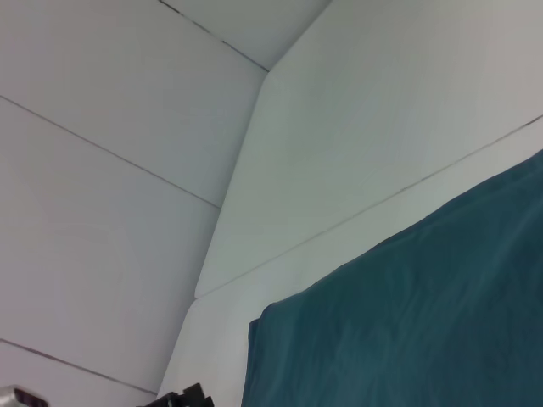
Prompt: What distance is the surface at (125,309) from the camera at? In mm, please. No need to be exact. Reply in plain English.
Response: By my estimate, the surface at (125,309) is 900 mm from the camera.

Prompt: Which would the camera see as farther away: the surface at (436,219) or the surface at (106,41)? Reply in plain English.
Response: Between the surface at (436,219) and the surface at (106,41), the object deeper in the scene is the surface at (106,41).

Prompt: Taking depth into account, what's the distance between the surface at (436,219) and the surface at (173,162)? In mm, please. No need to be exact. Reply in plain English.
Response: Measured point to point, the surface at (436,219) and the surface at (173,162) are 694 mm apart.

Prompt: Depth to the surface at (216,195), please. In mm, please. No need to be exact. Reply in plain English.
Response: Looking through the camera, the surface at (216,195) is about 1068 mm away.

Prompt: Depth-wise, which is further back, the surface at (173,162) or the surface at (201,345)? Reply in plain English.
Response: From the camera's viewpoint, the farther of the surface at (173,162) and the surface at (201,345) is the surface at (173,162).

Prompt: depth from camera for the surface at (367,331)
In mm, please. No need to be exact. Reply in plain English.
Response: The surface at (367,331) has a depth from the camera of 454 mm.

Prompt: Not the pixel distance, the real one: how far is the surface at (125,309) from the surface at (367,331)? In mm, please. No need to be exact. Reply in plain English.
Response: A string stretched from the surface at (125,309) to the surface at (367,331) would measure 567 mm.

